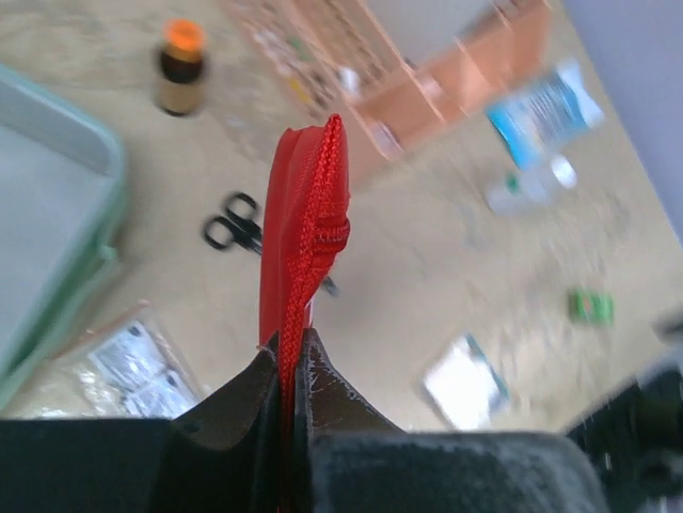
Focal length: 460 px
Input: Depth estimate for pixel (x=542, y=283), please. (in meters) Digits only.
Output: 0.581
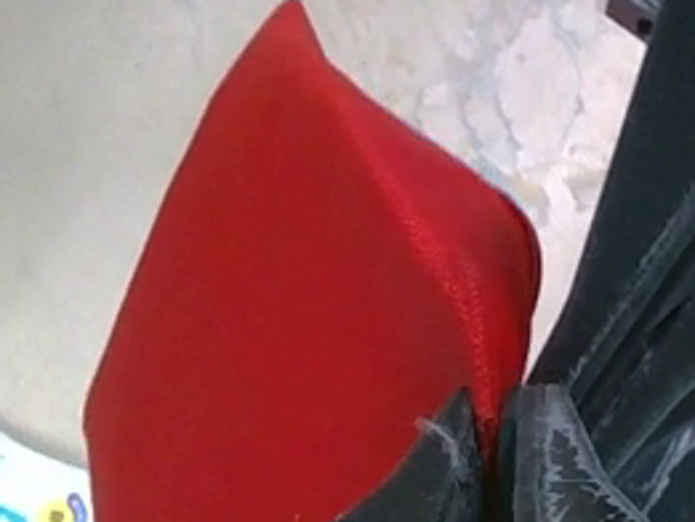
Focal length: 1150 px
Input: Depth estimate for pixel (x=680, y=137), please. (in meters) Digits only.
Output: 0.139
